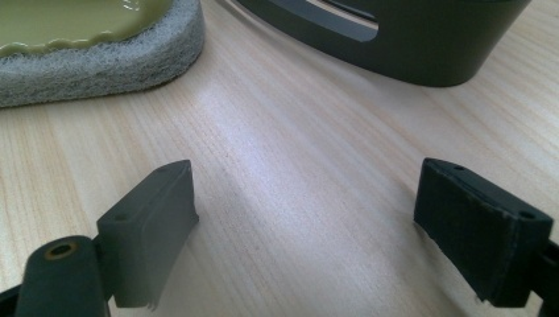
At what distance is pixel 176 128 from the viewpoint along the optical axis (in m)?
0.123

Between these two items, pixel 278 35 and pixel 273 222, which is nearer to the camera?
pixel 273 222

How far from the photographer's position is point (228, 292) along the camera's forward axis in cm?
9.2

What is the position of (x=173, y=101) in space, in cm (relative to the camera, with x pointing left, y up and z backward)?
(4.8, 2.6, -13.0)

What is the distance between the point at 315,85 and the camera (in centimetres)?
13.3

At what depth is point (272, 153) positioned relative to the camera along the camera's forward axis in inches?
4.57

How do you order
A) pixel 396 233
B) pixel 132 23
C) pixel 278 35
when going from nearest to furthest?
pixel 396 233
pixel 132 23
pixel 278 35

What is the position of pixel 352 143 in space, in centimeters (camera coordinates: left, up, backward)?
(-3.1, 0.7, -11.8)

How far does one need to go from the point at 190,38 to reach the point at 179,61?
0.012 meters

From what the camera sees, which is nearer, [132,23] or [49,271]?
[49,271]

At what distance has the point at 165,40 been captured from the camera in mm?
124

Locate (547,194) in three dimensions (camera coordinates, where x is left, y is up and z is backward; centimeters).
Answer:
(-10.0, -1.3, -10.5)

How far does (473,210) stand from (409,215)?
0.122 feet

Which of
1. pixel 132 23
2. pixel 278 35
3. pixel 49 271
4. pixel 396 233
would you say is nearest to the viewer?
pixel 49 271

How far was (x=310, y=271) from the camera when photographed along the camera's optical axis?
0.095 meters

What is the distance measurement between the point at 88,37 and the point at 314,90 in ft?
0.320

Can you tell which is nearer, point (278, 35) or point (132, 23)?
point (132, 23)

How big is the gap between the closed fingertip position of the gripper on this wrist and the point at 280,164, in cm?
1.0

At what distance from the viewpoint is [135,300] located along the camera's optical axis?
0.064m

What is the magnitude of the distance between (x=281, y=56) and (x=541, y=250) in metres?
0.121

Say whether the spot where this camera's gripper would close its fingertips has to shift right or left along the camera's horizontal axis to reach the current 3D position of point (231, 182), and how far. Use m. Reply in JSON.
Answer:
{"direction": "left", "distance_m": 0.027}

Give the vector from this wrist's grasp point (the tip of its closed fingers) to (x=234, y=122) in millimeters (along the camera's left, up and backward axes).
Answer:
(28, 24, -11)

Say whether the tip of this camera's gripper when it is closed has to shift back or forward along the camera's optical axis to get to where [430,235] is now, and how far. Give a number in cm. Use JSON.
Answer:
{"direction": "back", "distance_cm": 2.6}

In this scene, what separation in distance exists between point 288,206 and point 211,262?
33 mm

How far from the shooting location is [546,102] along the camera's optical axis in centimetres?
12.5

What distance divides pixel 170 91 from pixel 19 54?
60mm

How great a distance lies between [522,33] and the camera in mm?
147
